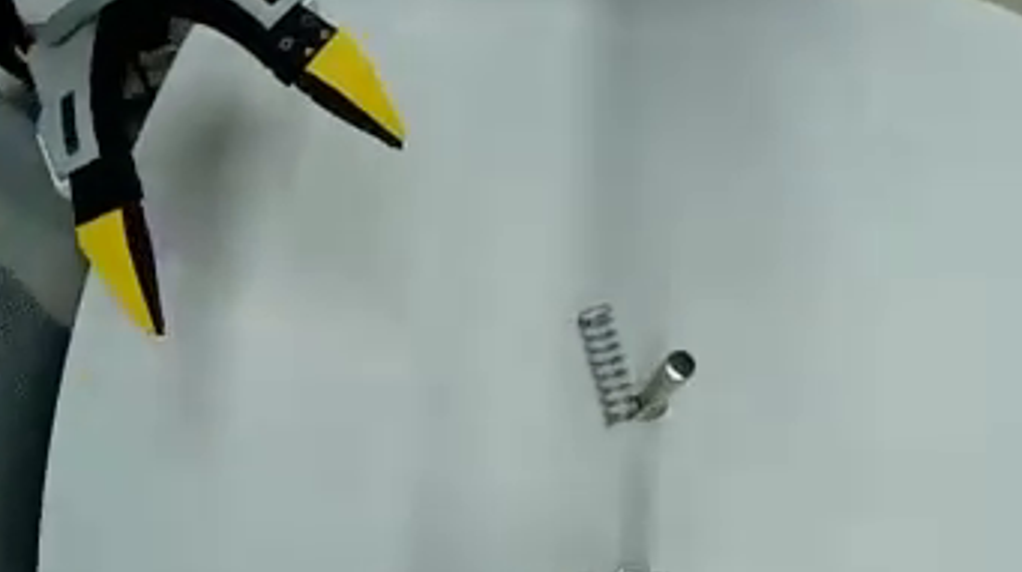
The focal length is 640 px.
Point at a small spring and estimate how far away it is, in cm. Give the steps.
Location: (609, 372)
Opposite edges: (591, 306), (625, 421)
Size in the image = sqrt((625 - 591)^2 + (421 - 306)^2) = 120 px
Physical size ≈ 5.4 cm
Depth = focal length * physical size / size in the image = 640 * 5.4 / 120 = 28.8 cm
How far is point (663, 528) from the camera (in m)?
0.262
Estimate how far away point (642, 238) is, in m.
0.308
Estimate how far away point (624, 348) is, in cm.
28.8
